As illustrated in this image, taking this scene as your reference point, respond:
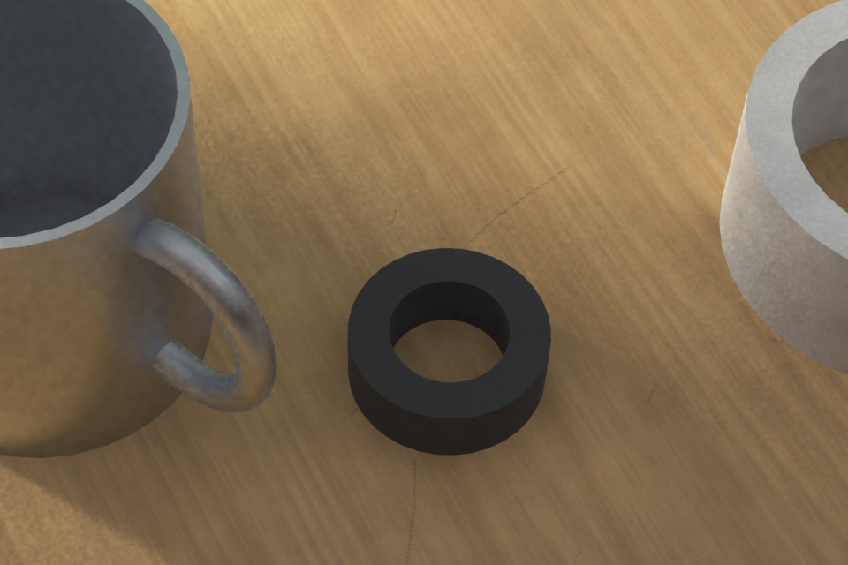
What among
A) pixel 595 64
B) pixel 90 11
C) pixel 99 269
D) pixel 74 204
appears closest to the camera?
pixel 99 269

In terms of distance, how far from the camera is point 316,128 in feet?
2.01

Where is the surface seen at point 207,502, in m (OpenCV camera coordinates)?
(-0.056, 0.057, 0.541)

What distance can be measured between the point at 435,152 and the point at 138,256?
0.14 m

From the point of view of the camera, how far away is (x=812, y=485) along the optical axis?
0.55 m

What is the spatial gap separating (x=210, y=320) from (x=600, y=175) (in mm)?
122

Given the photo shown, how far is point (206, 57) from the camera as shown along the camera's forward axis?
2.053 feet

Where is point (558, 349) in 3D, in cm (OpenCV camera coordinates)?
(3.7, 1.8, 57.0)

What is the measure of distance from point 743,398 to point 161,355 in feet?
0.51

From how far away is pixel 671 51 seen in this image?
0.63 m

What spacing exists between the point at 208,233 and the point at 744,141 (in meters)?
0.15

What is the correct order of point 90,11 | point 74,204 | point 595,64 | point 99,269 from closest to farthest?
point 99,269
point 90,11
point 74,204
point 595,64

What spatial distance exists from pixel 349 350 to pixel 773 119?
12.9cm

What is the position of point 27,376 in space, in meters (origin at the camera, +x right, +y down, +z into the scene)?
(-0.098, 0.023, 0.514)

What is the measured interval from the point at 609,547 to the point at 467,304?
0.256 feet

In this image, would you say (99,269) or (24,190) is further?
(24,190)

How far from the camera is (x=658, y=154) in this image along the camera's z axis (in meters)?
0.61

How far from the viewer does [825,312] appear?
1.811 feet

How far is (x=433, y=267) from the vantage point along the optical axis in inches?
22.10

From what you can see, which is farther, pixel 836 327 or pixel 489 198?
pixel 489 198

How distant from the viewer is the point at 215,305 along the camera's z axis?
48.6cm

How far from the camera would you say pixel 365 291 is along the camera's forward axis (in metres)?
0.56
